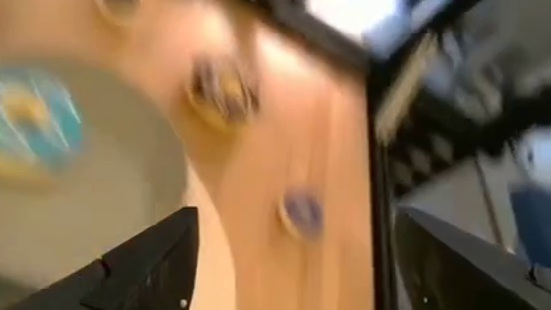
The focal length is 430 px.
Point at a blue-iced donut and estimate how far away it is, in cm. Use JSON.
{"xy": [17, 119], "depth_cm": 31.2}
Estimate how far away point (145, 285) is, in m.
0.066
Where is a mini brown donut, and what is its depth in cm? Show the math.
Location: (221, 87)
Endpoints: (194, 65), (249, 120)
Apparent span = √((249 − 194)² + (120 − 65)²) = 78 px
True span ≈ 8.5 cm
Distance = focal length × true span / apparent span = 430 × 8.5 / 78 = 46.9 cm
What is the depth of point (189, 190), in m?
0.392
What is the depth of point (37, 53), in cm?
37.8
